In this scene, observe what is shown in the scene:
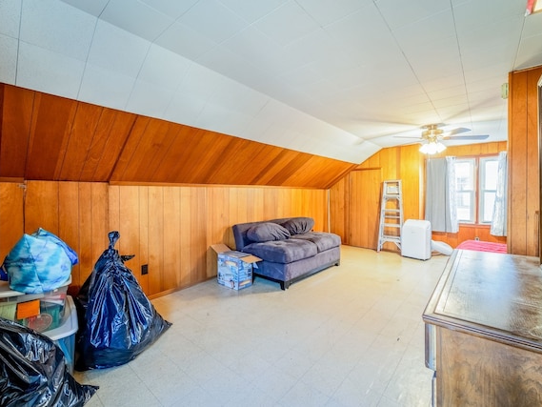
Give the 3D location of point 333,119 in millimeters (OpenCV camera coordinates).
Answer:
(843, -1134, 3490)

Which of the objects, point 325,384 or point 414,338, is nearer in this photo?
point 325,384

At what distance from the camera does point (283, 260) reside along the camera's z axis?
128 inches

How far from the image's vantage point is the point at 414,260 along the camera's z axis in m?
4.71

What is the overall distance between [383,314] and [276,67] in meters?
2.53

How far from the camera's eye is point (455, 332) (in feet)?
2.95

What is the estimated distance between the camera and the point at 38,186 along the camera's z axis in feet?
7.36

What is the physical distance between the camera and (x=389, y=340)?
2148 millimetres

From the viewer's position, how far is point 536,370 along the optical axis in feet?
2.59

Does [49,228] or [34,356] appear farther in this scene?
[49,228]

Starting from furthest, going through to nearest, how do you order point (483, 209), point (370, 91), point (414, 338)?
point (483, 209) → point (370, 91) → point (414, 338)

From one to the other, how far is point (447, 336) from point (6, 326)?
185cm

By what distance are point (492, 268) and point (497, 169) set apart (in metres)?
4.46

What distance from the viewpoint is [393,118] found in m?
3.43

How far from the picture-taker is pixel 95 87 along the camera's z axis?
177 centimetres

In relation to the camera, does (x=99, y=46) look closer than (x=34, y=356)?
No

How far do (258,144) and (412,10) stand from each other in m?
2.14

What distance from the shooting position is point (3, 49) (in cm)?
138

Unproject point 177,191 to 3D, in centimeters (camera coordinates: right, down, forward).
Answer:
(-118, -16, 323)

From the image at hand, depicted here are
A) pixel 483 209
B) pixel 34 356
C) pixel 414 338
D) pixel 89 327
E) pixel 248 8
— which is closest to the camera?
pixel 34 356

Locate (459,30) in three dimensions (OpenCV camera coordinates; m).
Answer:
(1.20, -1.10, 1.66)

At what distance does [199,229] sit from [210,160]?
0.97 m

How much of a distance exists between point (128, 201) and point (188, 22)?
195 cm
